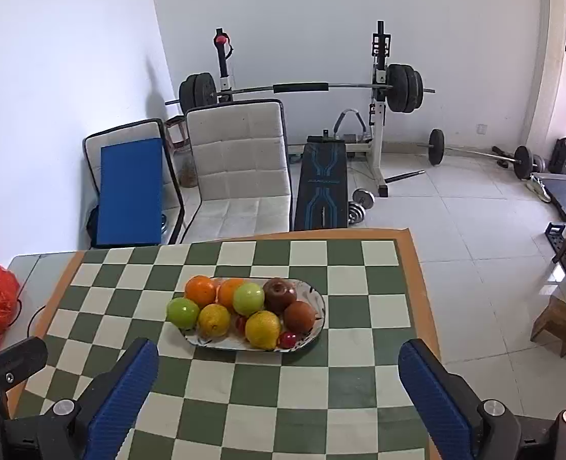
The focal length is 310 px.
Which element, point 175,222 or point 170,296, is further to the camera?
point 175,222

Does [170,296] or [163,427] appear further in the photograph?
[170,296]

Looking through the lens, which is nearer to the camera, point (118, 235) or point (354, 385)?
point (354, 385)

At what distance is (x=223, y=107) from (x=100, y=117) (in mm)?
708

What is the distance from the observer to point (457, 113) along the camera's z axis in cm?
221.6

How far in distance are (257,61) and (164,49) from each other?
723 mm

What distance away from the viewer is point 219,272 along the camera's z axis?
2.227 feet

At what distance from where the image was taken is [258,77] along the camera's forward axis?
7.082 ft

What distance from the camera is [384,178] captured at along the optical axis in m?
2.216

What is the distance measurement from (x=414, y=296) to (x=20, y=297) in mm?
1034

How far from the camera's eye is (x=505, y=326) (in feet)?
4.069

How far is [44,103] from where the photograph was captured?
0.919m

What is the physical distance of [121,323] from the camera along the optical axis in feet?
1.935

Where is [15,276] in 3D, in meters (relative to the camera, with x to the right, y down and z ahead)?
(-0.858, 0.128, 0.727)

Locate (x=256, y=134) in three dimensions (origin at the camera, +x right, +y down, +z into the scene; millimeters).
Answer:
(-105, -391, 1234)

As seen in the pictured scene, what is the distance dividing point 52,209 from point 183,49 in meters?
1.614

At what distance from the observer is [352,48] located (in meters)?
1.975
